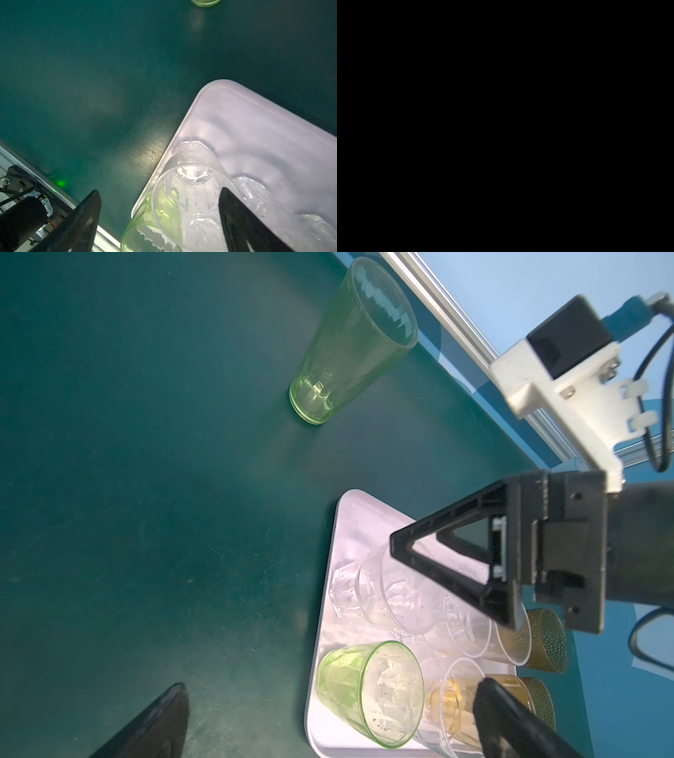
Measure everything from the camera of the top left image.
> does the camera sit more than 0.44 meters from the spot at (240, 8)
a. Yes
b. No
b.
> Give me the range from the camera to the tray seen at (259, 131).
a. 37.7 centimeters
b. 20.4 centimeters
b.
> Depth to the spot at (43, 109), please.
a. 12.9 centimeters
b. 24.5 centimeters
b.
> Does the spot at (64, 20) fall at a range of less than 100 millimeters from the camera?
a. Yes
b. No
b.
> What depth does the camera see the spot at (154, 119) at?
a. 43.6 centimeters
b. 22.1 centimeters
b.
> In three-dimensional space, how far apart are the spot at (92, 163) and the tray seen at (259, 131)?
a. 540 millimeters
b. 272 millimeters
b.
